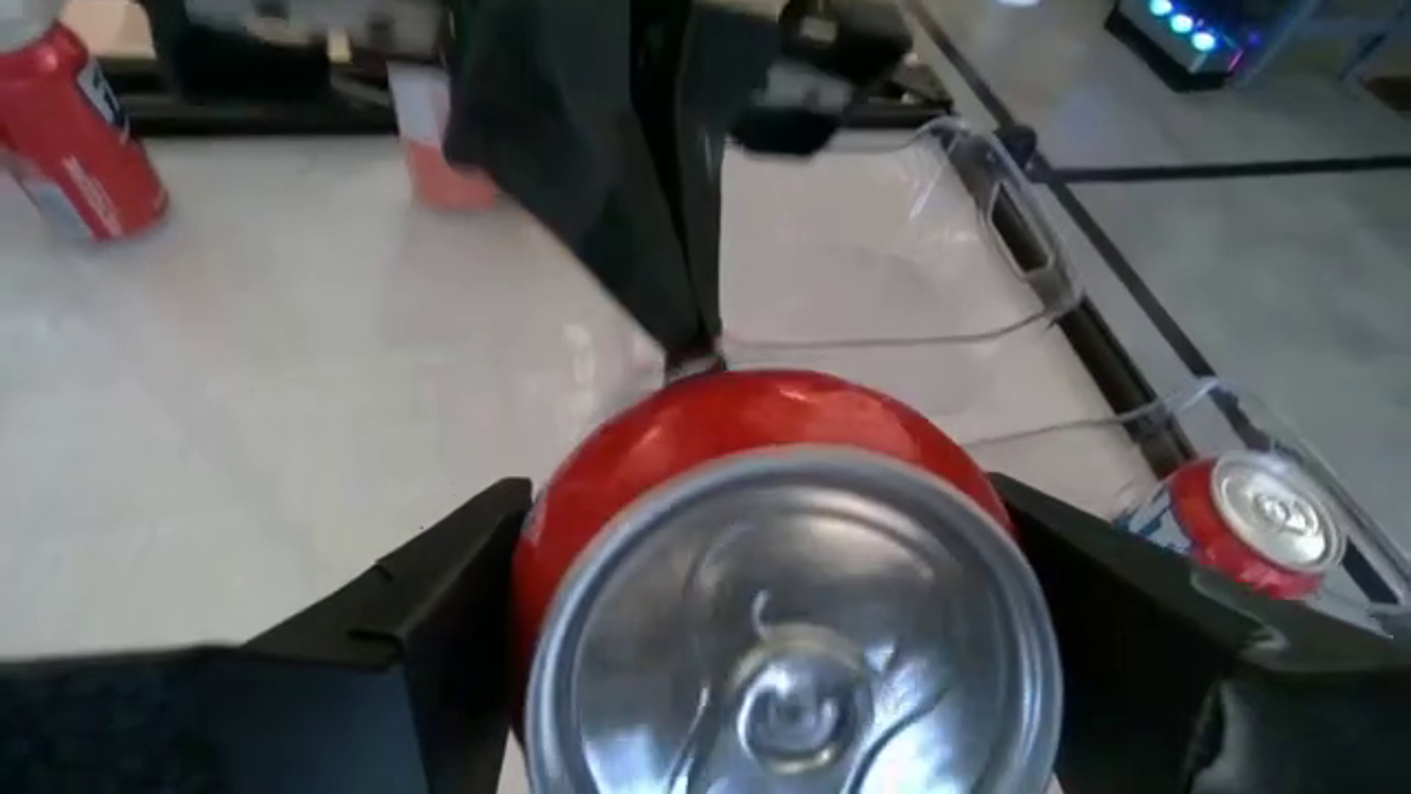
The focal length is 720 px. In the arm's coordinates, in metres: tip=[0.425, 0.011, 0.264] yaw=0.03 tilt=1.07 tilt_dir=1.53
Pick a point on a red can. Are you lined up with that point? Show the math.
Red can: pixel (777, 594)
Spot straight below the gripper: (773, 516)
Offset right in the picture ≈ -0.007 m
Offset up in the picture ≈ -0.025 m
Picture right, in the arm's axes = (cos(yaw), sin(yaw)) = (cos(0.03), sin(0.03)) = (1.000, 0.030)
Picture up, in the arm's axes = (-sin(yaw), cos(yaw)) = (-0.030, 1.000)
Move = offset right * picture right + offset up * picture up = -0.007 * (1.000, 0.030) + (-0.025) * (-0.030, 1.000) = (-0.006, -0.025) m
Goal = tip + move = (0.425, 0.011) + (-0.006, -0.025) = (0.419, -0.014) m
Distance to move = sqrt((-0.006)^2 + (-0.025)^2) = 0.026 m
Lined up (within 0.02 m)? 0.026 >= 0.02, so no
